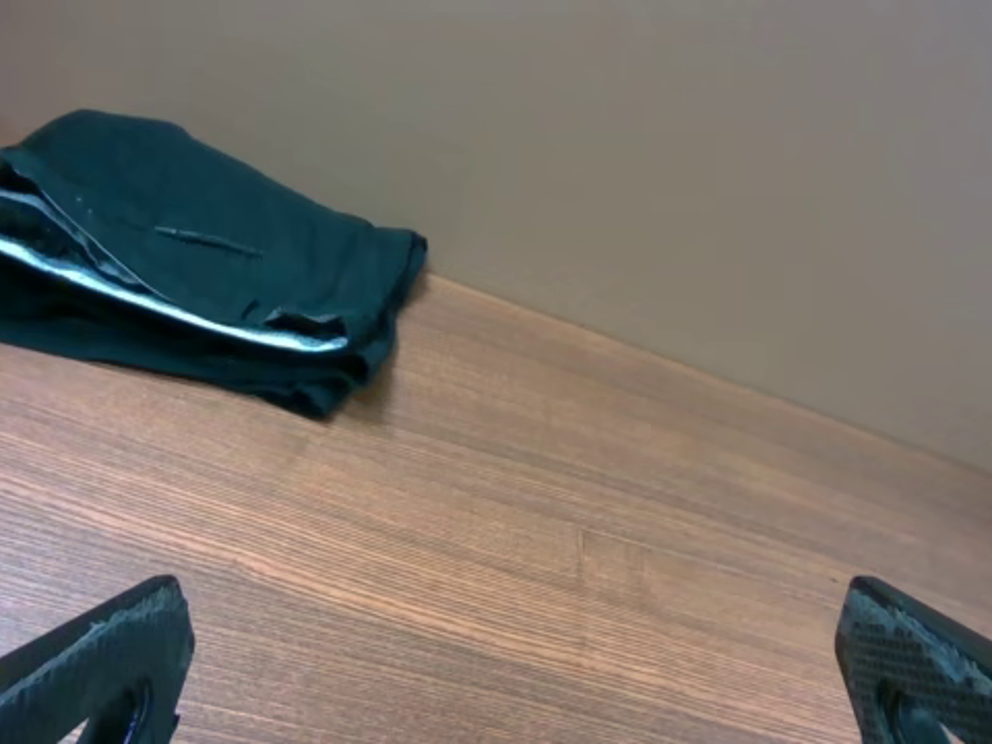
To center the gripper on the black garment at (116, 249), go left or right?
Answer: left
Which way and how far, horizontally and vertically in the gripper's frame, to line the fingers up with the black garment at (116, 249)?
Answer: left by 22.4 cm and down by 2.8 cm
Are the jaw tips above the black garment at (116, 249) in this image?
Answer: no
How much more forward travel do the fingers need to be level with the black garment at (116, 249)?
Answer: 29.2 cm
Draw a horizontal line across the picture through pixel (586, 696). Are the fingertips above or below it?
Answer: above
